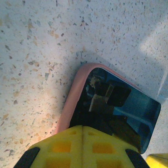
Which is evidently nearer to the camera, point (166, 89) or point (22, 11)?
point (22, 11)

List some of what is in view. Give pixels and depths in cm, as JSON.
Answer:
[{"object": "worktop", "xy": [10, 70], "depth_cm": 6.7}, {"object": "pink phone case", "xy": [73, 94], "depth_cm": 8.9}]

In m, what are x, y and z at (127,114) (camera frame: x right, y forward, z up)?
(0.043, 0.137, -0.031)

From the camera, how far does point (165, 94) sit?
25.5cm

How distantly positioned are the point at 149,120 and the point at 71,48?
0.449 ft

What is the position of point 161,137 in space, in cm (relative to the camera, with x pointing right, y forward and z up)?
(16.5, 29.3, -11.5)

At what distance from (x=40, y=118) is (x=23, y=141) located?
0.016 m

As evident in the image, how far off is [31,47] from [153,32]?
0.162 meters

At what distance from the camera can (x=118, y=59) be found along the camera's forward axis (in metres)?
0.131

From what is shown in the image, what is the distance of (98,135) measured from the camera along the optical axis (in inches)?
2.98

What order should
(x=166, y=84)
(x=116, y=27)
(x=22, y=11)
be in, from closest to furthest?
(x=22, y=11) → (x=116, y=27) → (x=166, y=84)

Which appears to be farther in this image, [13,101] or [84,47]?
[84,47]

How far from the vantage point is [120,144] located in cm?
6.6

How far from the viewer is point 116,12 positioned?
116 millimetres

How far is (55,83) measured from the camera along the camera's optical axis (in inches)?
3.41

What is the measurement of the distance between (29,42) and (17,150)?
0.200 feet

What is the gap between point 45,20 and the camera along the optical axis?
0.245 feet

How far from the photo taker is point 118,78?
118 mm
